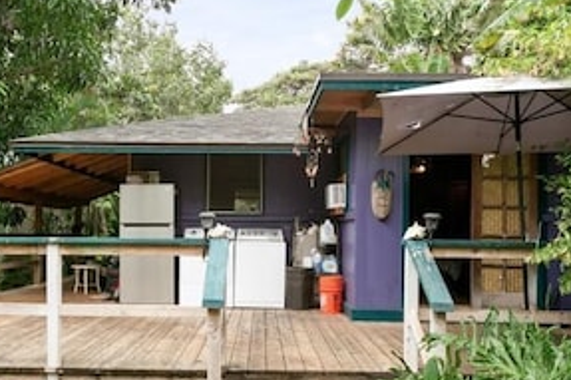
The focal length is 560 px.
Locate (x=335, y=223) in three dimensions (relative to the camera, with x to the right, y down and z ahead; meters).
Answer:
(0.66, 0.51, 8.05)

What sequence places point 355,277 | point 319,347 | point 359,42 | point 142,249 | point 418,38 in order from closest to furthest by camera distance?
1. point 142,249
2. point 319,347
3. point 355,277
4. point 418,38
5. point 359,42

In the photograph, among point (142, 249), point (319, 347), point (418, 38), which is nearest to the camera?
point (142, 249)

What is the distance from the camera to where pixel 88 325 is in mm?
6107

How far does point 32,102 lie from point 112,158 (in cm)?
202

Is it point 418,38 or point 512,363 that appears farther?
point 418,38

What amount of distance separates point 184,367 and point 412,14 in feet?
43.0

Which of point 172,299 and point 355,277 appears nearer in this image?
point 355,277

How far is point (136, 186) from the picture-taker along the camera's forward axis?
27.2 ft

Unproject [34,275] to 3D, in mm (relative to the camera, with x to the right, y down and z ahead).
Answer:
(-4931, 1684, 10443)

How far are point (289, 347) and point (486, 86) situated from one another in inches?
104

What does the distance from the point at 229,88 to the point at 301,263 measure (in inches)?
745

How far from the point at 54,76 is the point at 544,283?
27.3 ft

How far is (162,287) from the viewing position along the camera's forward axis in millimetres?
7870

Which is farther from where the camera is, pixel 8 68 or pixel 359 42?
pixel 359 42

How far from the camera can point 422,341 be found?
348cm

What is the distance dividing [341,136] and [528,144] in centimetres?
279

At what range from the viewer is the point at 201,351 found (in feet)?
15.4

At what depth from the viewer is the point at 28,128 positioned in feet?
31.5

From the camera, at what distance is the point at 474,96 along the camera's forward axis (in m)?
5.00

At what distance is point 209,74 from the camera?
2500cm

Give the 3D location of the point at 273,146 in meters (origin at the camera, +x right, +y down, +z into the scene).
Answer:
(-0.20, -0.57, 7.82)

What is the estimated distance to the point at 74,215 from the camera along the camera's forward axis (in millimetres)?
13778
